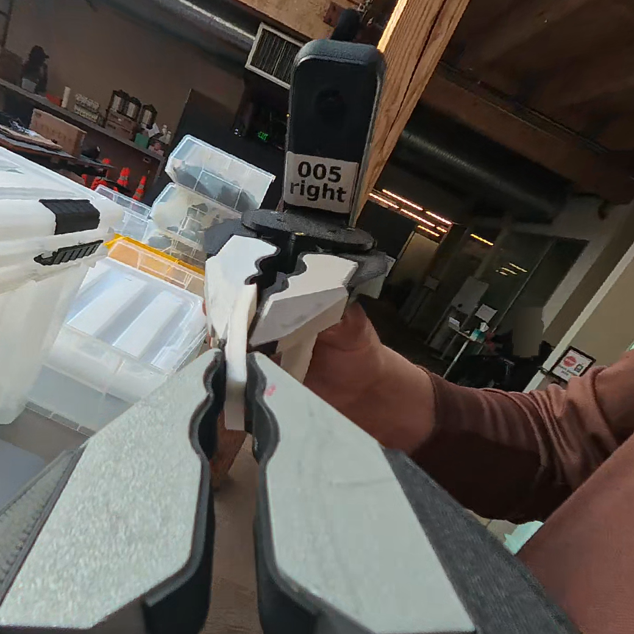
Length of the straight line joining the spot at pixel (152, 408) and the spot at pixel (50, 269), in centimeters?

50.3 cm

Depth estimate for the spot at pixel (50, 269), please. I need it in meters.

0.523 m

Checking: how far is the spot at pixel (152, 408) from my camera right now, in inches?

4.0 in

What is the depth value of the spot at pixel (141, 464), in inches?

3.3 in

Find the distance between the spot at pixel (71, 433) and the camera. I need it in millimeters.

771 mm

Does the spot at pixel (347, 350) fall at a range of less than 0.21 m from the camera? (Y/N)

N

